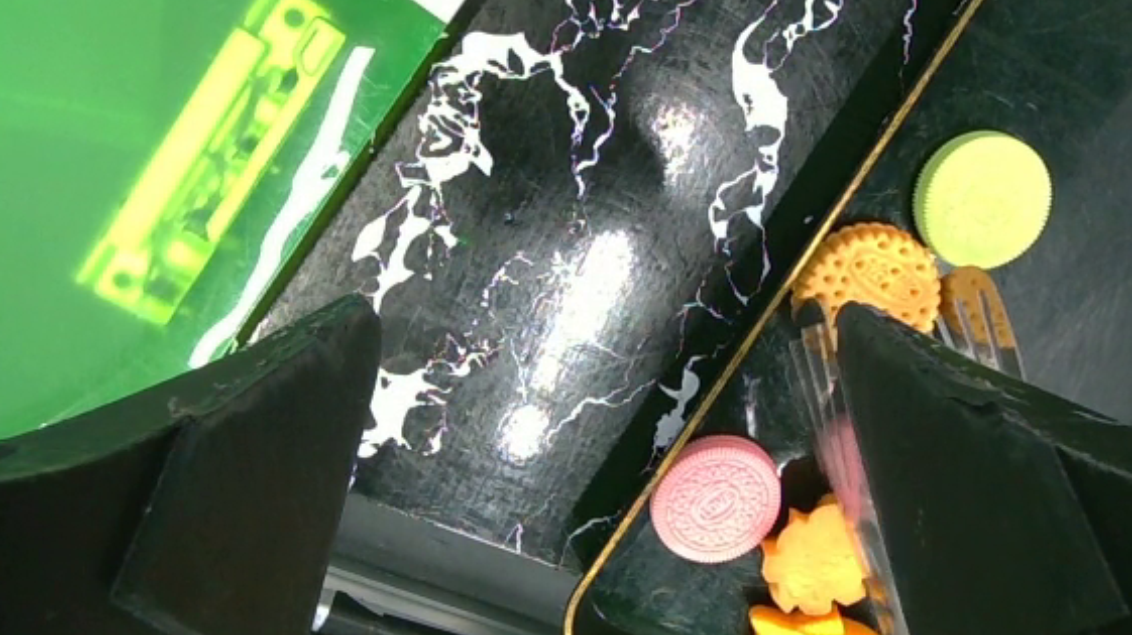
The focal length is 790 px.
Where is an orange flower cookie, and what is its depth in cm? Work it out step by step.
Location: (872, 265)
Edges: (807, 265), (939, 282)
Size in the image = sqrt((939 - 807)^2 + (282 - 265)^2) = 133 px
True size: about 4.4 cm
Depth = focal length * true size / size in the image = 790 * 4.4 / 133 = 26.1 cm
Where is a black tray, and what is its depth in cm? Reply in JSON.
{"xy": [1110, 39], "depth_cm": 25.2}
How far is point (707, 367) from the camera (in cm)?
26.2
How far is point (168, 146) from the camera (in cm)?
20.5
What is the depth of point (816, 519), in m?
0.261
